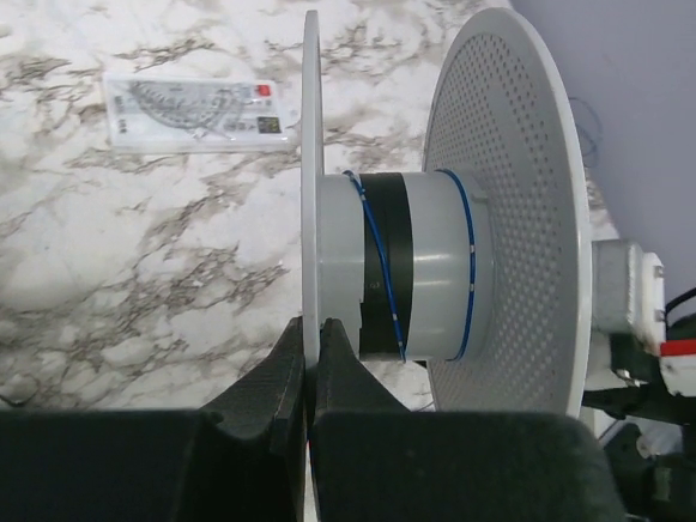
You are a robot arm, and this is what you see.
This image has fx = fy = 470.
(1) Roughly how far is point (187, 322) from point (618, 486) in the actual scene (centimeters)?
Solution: 55.1
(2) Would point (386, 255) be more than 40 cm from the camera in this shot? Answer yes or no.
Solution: No
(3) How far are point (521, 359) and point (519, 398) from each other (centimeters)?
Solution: 1.2
